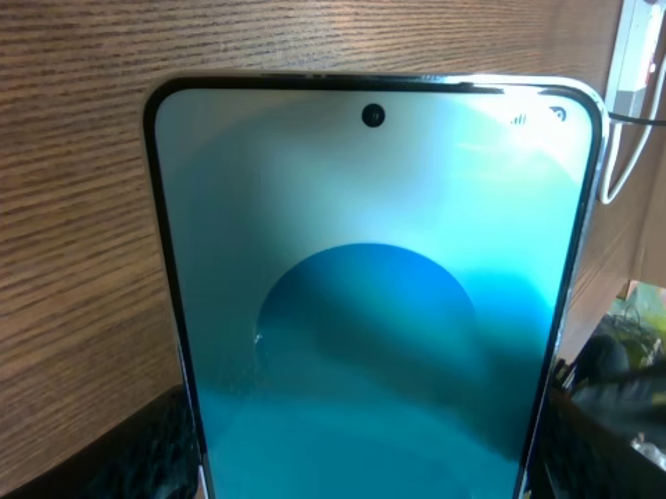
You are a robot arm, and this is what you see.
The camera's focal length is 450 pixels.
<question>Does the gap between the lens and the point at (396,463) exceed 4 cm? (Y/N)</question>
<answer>Y</answer>
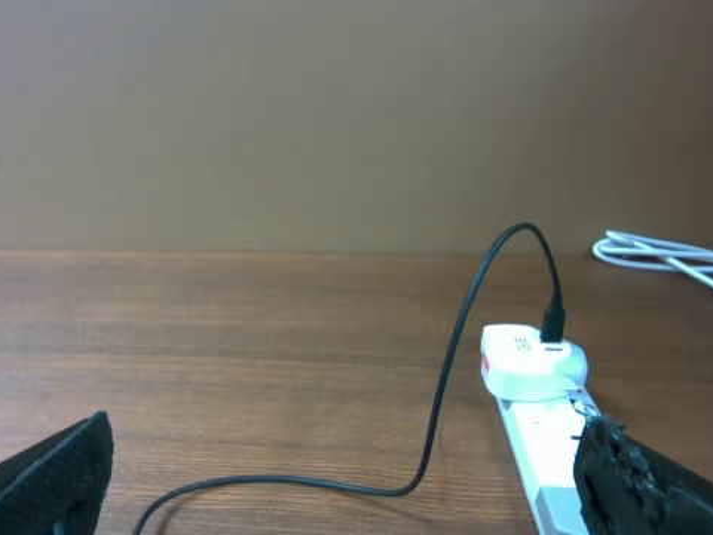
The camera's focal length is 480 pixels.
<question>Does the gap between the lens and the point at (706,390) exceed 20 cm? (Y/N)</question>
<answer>Y</answer>
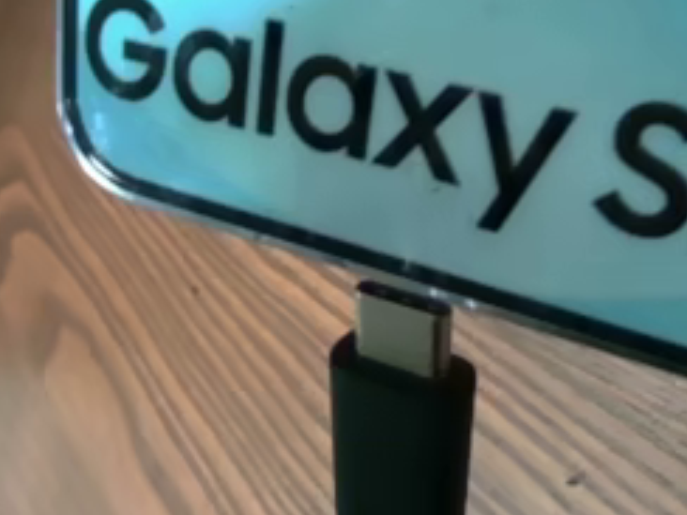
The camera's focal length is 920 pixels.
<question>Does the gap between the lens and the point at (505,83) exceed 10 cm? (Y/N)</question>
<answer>N</answer>
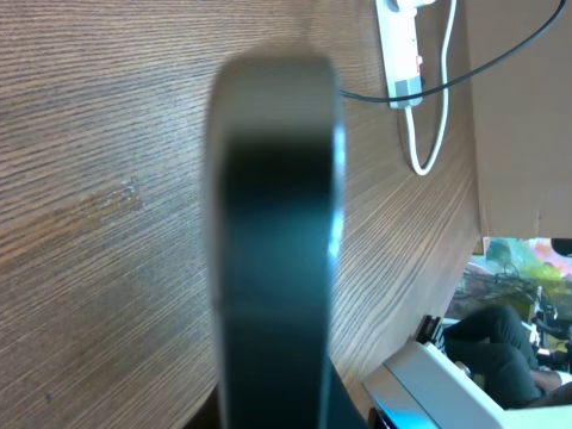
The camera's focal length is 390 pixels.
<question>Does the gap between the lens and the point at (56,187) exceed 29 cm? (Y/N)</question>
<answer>N</answer>
